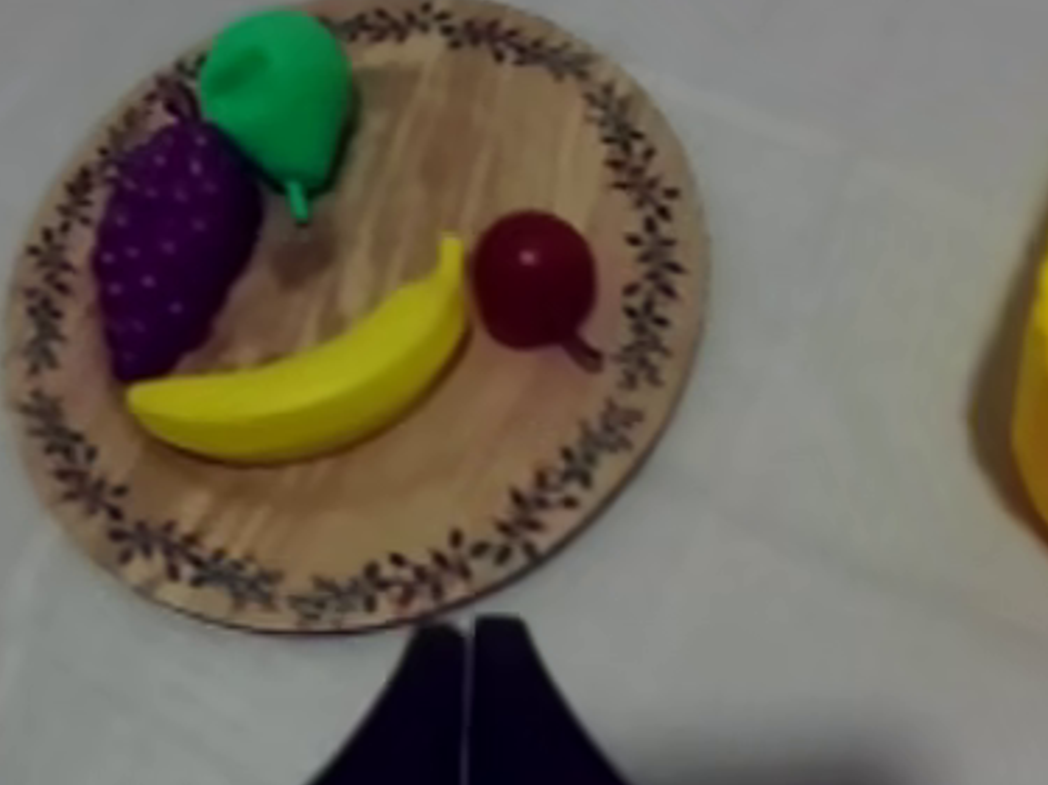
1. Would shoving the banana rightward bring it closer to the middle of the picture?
Yes.
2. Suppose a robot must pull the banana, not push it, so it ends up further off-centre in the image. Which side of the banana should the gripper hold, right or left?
Left.
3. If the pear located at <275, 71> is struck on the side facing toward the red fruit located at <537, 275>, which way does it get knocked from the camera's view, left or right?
Left.
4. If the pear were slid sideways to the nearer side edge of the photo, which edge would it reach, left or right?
Left.
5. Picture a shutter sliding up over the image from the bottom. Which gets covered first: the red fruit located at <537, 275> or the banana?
The banana.
